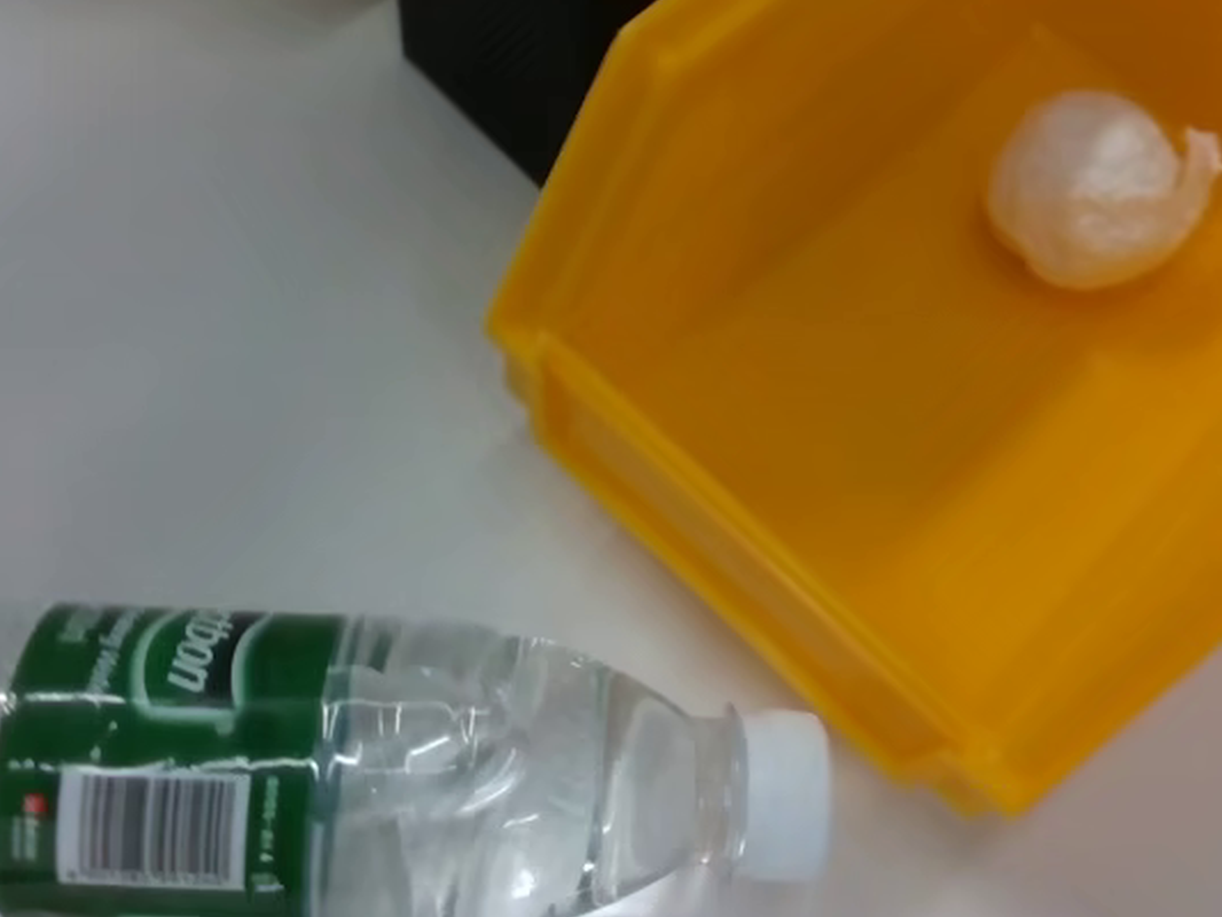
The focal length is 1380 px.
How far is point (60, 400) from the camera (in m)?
0.33
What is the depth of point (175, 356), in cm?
34.1
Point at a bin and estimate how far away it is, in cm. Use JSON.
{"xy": [803, 386], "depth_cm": 35.0}
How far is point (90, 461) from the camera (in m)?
0.33
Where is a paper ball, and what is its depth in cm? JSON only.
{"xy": [1092, 191], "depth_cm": 33.6}
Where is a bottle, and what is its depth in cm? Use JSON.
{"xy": [349, 785], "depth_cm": 25.3}
